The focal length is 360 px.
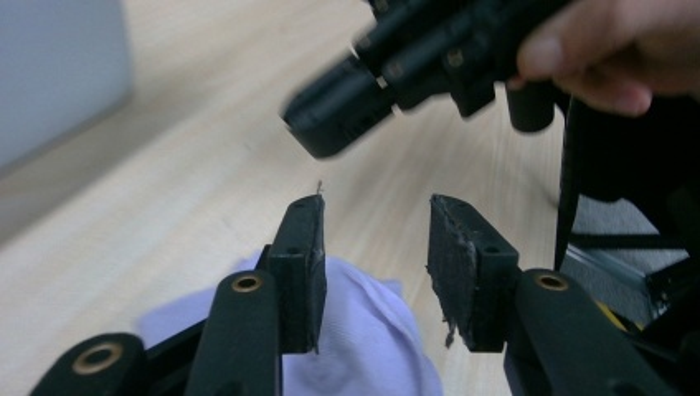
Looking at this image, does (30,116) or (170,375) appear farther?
(30,116)

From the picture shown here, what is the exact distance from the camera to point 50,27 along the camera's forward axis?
0.446ft

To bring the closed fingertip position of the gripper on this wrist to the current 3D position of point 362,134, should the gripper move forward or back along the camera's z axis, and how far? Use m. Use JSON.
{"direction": "forward", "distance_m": 0.036}

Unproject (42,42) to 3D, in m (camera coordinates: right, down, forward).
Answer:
(-0.118, -0.060, 0.137)

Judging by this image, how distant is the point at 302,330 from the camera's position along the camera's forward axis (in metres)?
0.072

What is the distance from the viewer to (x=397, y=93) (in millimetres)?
140

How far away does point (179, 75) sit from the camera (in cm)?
22.9

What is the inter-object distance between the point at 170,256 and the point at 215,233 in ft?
0.072

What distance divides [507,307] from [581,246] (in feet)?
4.834

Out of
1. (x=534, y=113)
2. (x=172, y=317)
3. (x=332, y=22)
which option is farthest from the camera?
(x=332, y=22)

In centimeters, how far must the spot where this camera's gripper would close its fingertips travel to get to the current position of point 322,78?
7.0

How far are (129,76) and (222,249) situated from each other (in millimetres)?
108

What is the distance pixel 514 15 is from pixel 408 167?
0.414 feet

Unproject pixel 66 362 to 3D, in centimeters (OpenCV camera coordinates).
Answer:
(-4.1, 2.4, 5.2)

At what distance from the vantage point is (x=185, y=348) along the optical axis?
0.212 ft

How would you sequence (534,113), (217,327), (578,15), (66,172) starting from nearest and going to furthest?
(217,327) < (578,15) < (66,172) < (534,113)

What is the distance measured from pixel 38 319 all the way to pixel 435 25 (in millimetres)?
190

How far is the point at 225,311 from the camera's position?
0.199 feet

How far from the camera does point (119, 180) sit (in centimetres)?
17.3

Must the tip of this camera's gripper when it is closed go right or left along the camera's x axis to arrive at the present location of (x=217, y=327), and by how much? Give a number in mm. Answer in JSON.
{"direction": "left", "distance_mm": 31}

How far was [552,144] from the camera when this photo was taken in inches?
12.30

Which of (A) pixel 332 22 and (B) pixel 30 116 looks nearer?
(B) pixel 30 116

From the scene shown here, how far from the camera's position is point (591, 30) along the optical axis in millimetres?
120

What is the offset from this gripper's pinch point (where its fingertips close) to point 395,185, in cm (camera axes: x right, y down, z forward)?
(1.9, -1.5, 11.4)

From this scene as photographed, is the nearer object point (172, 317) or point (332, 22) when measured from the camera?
point (172, 317)

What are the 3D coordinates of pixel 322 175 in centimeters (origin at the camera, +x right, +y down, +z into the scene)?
(-1.6, -1.3, 21.4)

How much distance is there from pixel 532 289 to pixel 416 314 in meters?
0.120
